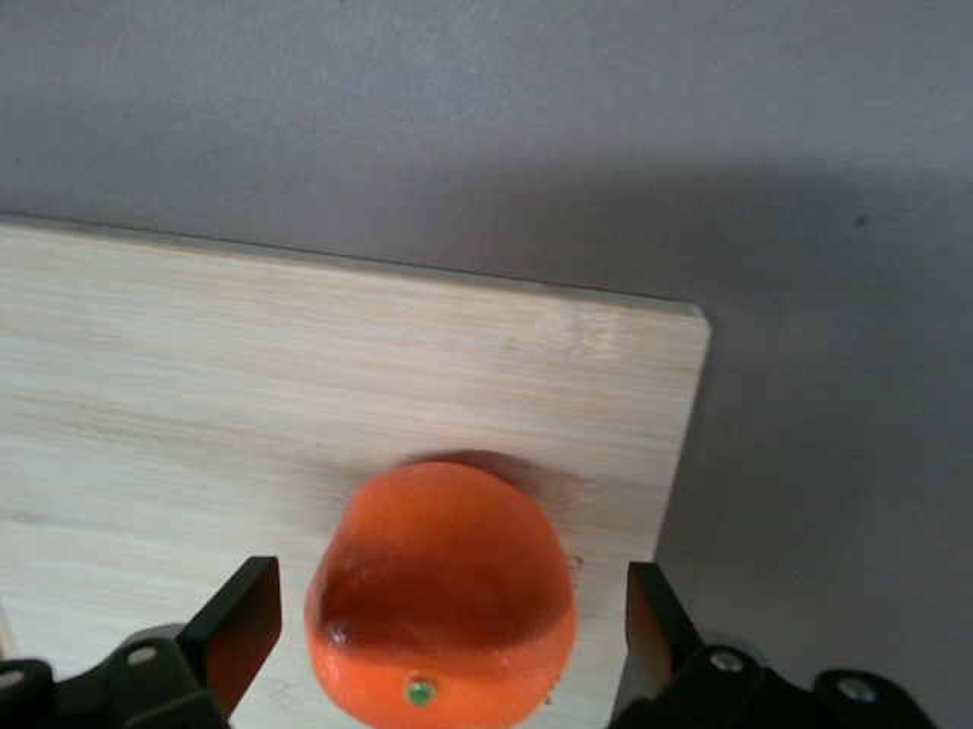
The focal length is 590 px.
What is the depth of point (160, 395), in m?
0.190
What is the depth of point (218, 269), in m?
0.174
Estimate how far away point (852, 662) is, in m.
0.213
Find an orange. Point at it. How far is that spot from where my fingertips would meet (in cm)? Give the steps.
Where the fingertips would meet: at (454, 593), depth ~ 16.4 cm
Orange: at (443, 600), depth ~ 13.8 cm
Ahead = object depth - fingertip depth = 13.8 - 16.4 = -2.6 cm
Right of the fingertips ~ -0.1 cm
Down from the fingertips ~ -0.8 cm
Straight-line distance = sqrt(ahead**2 + right**2 + down**2) = sqrt((-2.6)**2 + (-0.1)**2 + (-0.8)**2) = 2.7 cm
